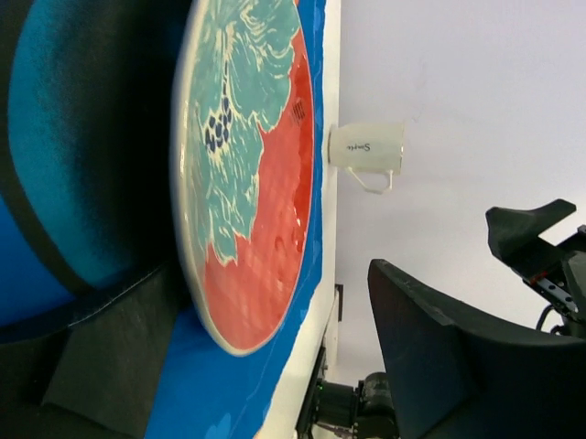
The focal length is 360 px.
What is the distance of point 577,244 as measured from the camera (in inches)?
15.56

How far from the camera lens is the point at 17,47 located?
8.6 cm

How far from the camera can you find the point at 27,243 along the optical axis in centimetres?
9.1

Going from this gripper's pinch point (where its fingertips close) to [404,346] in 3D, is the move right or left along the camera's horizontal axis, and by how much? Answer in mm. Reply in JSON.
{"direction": "right", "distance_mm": 40}

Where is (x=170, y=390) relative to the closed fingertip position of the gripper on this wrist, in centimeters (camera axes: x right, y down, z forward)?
(-4.9, 5.8, 1.2)

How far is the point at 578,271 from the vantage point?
11.66 inches

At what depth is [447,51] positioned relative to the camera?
64.2 centimetres

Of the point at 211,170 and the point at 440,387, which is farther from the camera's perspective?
the point at 211,170

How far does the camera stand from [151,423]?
0.148m

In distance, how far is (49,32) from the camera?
94mm

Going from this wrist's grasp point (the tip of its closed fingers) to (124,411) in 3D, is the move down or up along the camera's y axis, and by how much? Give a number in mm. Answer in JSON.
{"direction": "down", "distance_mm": 35}

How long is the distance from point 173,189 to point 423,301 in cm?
8.2

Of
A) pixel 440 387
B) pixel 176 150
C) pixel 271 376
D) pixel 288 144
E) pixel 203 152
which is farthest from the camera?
pixel 271 376

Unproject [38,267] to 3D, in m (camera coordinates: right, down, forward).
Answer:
(-0.067, 0.011, 0.094)

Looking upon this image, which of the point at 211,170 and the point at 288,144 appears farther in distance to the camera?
the point at 288,144

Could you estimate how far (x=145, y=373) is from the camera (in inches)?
4.42

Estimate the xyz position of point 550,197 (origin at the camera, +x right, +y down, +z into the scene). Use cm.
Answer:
(49.2, -5.3, 66.6)

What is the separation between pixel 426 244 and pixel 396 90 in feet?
1.047

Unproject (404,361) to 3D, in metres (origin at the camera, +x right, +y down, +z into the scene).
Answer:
(0.034, 0.041, 0.107)

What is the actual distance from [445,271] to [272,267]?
60.7 cm

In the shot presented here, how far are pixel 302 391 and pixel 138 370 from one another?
437 mm

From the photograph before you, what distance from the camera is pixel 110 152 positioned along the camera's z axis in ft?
0.382

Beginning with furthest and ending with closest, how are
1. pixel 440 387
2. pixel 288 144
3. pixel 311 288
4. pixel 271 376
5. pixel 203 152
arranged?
pixel 311 288, pixel 271 376, pixel 288 144, pixel 203 152, pixel 440 387

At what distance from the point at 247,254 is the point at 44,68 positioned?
0.493 ft

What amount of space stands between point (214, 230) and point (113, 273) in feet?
0.202

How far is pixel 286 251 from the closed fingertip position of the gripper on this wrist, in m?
0.132

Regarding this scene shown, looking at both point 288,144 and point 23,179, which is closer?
point 23,179
